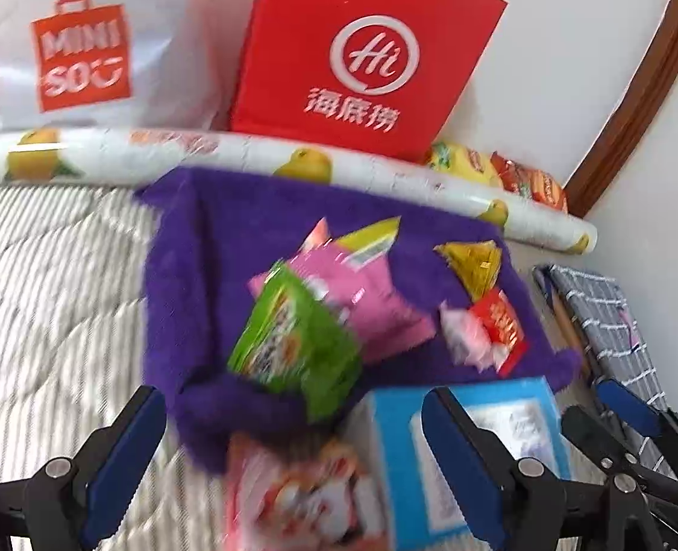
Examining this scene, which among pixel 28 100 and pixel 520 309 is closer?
pixel 28 100

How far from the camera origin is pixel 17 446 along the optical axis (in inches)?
5.24

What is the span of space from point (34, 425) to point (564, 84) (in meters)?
0.78

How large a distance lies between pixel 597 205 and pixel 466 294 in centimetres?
54.8

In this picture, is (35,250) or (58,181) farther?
(58,181)

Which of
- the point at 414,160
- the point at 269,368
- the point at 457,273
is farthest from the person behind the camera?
the point at 414,160

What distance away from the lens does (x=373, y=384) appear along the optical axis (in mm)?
253

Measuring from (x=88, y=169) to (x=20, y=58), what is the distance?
0.13m

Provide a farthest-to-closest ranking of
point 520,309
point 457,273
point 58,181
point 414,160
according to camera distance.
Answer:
point 414,160, point 457,273, point 520,309, point 58,181

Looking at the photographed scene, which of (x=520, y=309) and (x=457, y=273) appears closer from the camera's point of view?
(x=520, y=309)

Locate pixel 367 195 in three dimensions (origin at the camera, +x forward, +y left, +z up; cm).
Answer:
(35.4, -2.8, 7.8)

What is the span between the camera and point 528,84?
1.593 ft

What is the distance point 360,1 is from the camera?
0.850 ft

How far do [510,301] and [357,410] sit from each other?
0.785 feet

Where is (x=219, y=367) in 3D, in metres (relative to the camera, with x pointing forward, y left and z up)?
(0.207, 0.070, -0.055)

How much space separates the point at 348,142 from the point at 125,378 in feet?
1.02

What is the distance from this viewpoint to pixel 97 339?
0.20 m

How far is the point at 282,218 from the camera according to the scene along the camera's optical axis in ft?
1.06

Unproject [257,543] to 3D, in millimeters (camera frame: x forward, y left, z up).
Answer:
(138, 35, -126)

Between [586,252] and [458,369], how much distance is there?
44.8cm

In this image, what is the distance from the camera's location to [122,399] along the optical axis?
0.18 meters

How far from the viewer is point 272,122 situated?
13.58 inches

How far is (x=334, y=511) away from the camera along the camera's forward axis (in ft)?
0.44
